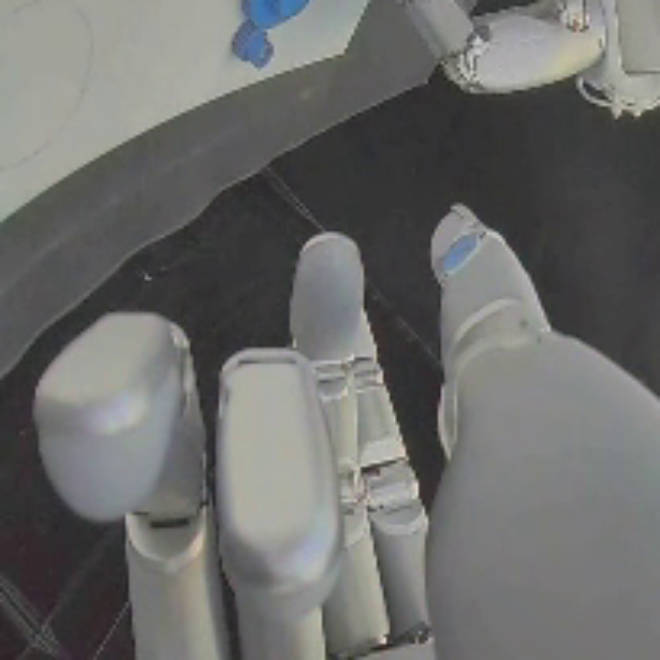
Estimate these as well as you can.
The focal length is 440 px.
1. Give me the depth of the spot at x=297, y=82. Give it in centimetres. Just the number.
38.8
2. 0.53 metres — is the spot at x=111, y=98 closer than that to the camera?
yes
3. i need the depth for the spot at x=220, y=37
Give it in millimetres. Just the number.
255
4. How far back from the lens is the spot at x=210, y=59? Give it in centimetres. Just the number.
26.3
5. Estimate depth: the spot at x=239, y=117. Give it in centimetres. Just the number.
34.8
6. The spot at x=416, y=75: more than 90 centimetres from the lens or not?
no
